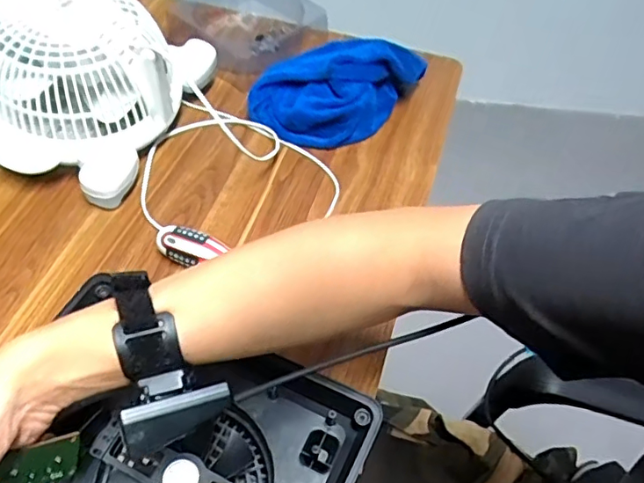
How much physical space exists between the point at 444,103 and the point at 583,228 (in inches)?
20.47

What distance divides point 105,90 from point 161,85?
60 mm

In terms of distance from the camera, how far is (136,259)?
22.19 inches

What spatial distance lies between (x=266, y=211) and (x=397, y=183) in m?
0.159

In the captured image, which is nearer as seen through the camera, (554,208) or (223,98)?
(554,208)

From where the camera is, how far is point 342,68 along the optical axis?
0.657 meters

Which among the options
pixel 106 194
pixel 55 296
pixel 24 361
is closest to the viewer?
pixel 24 361

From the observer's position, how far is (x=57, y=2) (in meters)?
0.579

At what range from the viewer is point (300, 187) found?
64.1 cm

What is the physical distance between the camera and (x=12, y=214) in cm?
58.5

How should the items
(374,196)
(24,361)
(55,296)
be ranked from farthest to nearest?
(374,196) → (55,296) → (24,361)

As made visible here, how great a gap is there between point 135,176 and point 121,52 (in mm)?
130

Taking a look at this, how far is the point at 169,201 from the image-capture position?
61.0 cm

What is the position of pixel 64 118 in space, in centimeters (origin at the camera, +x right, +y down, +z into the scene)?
(-26.7, -12.8, 56.2)

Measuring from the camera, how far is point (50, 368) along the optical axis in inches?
11.83

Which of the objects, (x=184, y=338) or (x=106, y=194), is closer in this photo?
(x=184, y=338)

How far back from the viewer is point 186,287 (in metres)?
0.321

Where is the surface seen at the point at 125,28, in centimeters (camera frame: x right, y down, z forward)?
(-20.8, -22.5, 57.8)

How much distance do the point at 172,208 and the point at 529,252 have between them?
16.15 inches

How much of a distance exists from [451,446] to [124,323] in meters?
0.432

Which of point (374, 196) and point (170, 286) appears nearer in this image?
point (170, 286)

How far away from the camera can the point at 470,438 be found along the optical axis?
608 millimetres

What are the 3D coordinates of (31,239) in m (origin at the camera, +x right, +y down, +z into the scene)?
(-0.307, -0.002, 0.566)
